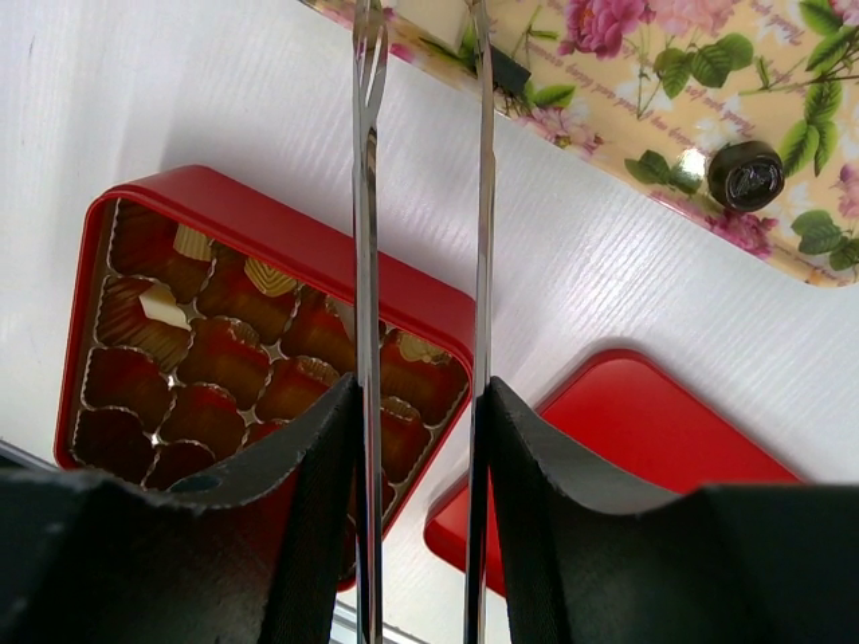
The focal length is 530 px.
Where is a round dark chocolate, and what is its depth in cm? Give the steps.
Position in the image: (746, 173)
Endpoints: (739, 143), (752, 210)
Span in pixels = √((752 − 739)² + (210 − 143)²) = 68 px
Actual span ≈ 2.9 cm
Distance from the camera = focal length × actual span / span in pixels = 530 × 2.9 / 68 = 22.6 cm
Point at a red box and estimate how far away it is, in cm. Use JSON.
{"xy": [255, 338], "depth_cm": 25.0}
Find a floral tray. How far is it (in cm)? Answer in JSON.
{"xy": [693, 77], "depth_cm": 21.3}
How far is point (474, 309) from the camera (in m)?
0.265
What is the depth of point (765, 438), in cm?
28.3
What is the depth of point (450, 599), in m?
0.373
